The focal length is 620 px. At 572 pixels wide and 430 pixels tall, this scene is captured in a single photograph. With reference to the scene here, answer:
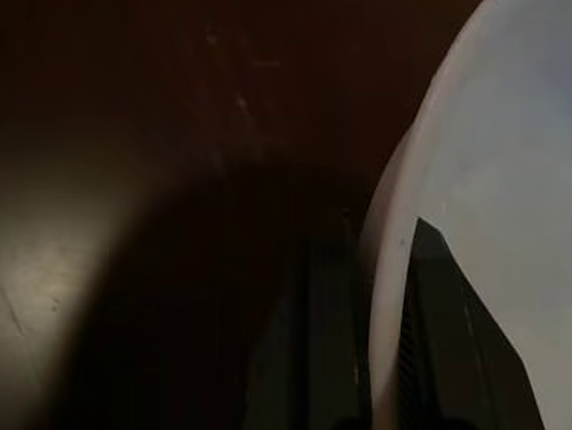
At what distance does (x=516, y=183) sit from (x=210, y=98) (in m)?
0.073

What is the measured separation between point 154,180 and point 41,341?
39mm

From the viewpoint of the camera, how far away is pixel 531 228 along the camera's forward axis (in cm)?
13.6

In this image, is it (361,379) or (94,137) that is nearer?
(361,379)

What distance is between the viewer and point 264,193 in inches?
5.80

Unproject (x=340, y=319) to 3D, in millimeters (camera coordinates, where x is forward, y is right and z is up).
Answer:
(74, 7, -12)

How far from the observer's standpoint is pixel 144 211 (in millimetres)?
133

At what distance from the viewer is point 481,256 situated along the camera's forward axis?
0.430ft

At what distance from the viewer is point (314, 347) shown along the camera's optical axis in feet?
0.235

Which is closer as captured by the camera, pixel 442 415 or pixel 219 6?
pixel 442 415

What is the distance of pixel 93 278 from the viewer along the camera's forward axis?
0.411ft

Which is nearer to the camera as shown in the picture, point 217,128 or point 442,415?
point 442,415

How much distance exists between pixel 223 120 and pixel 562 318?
0.091 m

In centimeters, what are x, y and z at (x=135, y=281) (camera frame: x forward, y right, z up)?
(12.9, -3.1, -1.4)

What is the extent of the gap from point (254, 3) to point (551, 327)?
10.9cm

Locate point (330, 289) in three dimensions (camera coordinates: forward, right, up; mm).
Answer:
(77, 5, -9)

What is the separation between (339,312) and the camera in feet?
0.246

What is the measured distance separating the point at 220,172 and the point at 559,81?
78 mm

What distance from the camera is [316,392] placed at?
2.67 inches

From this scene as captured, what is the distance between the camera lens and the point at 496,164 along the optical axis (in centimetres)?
12.9

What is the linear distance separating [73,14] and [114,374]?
0.254 ft
